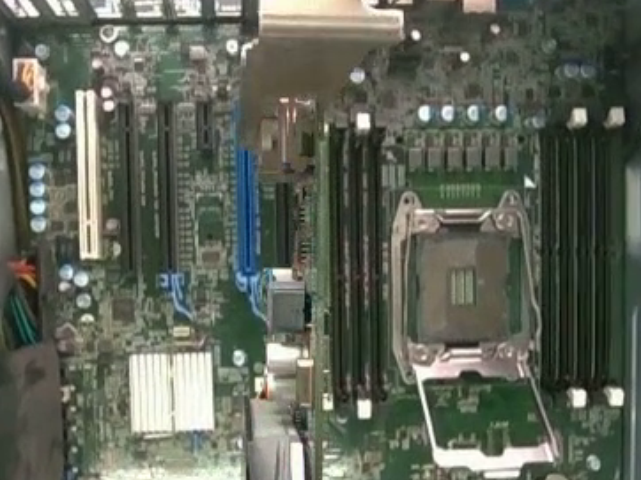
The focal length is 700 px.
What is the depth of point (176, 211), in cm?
36.9
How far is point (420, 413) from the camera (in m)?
0.38
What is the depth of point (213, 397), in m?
0.37
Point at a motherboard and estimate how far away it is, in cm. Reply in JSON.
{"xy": [418, 275], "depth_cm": 37.4}
